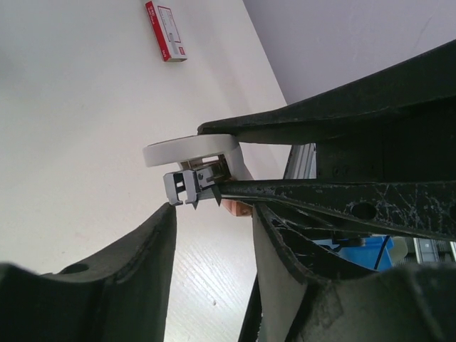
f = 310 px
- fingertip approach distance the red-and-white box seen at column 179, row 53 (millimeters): 271
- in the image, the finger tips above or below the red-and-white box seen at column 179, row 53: below
